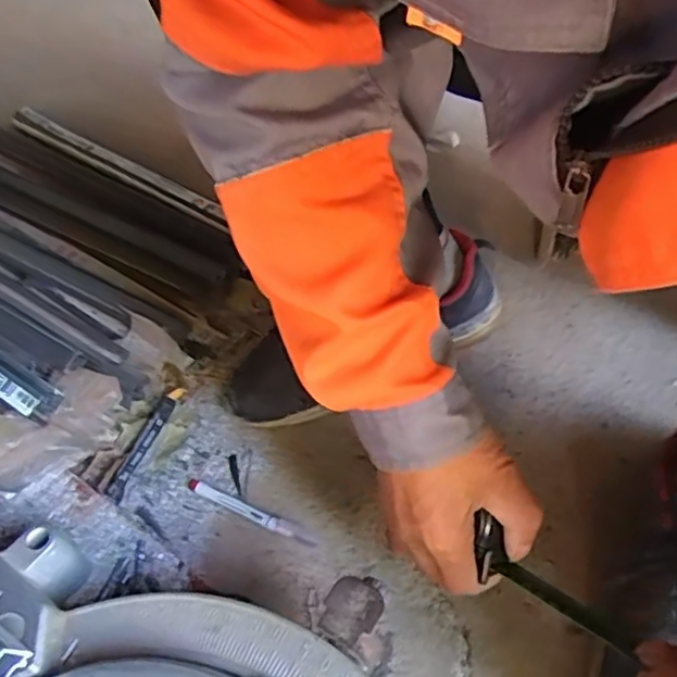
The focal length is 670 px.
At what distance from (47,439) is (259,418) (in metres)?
0.187

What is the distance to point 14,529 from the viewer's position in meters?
0.539

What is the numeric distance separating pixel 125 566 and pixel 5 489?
125 millimetres

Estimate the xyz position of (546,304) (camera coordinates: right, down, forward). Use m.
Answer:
(0.220, -0.036, 0.711)

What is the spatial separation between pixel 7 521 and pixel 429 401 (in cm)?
37.1

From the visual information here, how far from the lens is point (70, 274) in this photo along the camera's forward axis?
2.643 ft

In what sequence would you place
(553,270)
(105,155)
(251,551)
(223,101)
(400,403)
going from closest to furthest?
(223,101)
(400,403)
(251,551)
(553,270)
(105,155)

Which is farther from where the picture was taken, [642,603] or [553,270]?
[553,270]

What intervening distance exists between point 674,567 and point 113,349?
0.539m

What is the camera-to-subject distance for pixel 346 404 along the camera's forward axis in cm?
39.4

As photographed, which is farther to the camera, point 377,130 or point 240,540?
point 240,540

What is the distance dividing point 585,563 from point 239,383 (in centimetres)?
33.3

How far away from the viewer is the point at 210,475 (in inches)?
23.58

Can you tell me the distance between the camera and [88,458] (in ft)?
1.964

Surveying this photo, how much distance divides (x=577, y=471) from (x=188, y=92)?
43.0 centimetres

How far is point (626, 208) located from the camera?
19.6 cm

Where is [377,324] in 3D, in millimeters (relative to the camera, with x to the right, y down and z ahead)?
(22, -8, 372)

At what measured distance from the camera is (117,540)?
51.9 centimetres

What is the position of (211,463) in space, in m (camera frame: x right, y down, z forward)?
(-0.115, 0.113, 0.609)

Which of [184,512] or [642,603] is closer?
[642,603]

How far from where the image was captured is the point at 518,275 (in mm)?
745

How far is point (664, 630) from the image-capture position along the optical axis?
1.357 ft

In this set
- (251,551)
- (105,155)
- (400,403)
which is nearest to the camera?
(400,403)
